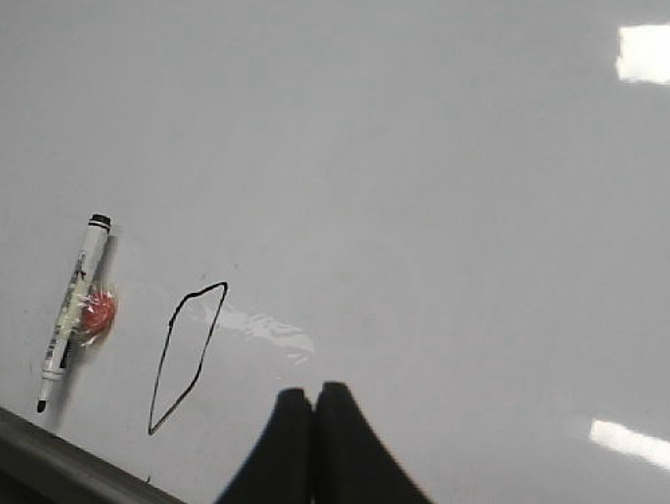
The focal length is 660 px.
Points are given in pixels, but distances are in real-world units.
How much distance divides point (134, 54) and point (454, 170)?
0.987 ft

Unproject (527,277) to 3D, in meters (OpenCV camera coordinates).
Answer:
(0.097, 0.013, 0.336)

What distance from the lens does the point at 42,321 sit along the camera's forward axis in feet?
1.586

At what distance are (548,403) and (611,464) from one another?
0.036 metres

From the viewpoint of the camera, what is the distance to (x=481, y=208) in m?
0.358

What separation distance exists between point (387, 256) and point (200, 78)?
216 mm

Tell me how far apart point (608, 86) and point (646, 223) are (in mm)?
77

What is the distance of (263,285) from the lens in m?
0.406

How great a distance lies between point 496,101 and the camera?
0.373m

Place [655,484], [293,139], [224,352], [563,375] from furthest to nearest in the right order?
1. [293,139]
2. [224,352]
3. [563,375]
4. [655,484]

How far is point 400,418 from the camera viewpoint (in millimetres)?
343

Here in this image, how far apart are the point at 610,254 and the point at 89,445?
0.335 meters

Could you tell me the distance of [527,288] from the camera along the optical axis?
0.334m

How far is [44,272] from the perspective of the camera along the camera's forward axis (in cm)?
49.8

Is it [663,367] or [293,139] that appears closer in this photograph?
[663,367]

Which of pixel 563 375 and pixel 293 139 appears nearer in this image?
pixel 563 375

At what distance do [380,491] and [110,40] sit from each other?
21.61 inches

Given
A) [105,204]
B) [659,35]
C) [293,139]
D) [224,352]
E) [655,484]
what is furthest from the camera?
[105,204]

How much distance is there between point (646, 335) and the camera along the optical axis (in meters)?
0.305

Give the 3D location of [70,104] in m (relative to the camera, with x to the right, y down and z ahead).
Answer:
(-0.222, -0.124, 0.549)

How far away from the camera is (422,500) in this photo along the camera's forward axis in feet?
0.258

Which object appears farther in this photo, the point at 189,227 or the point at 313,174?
the point at 189,227

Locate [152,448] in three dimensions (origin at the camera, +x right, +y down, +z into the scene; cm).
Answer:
(-11.3, 12.1, 40.5)
